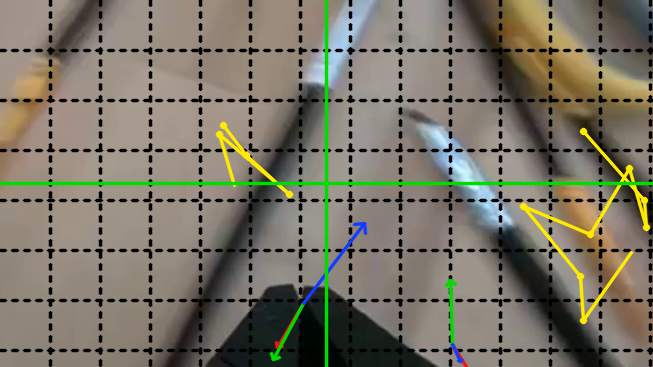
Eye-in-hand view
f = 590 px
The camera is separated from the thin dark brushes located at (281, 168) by 0.143 metres.
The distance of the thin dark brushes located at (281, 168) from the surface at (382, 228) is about 0.028 metres.
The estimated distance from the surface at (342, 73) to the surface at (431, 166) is 0.033 metres.
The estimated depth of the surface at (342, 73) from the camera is 0.154 metres.
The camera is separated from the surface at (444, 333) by 0.132 metres.
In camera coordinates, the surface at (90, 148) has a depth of 0.142 metres.
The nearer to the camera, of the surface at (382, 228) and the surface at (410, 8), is the surface at (382, 228).
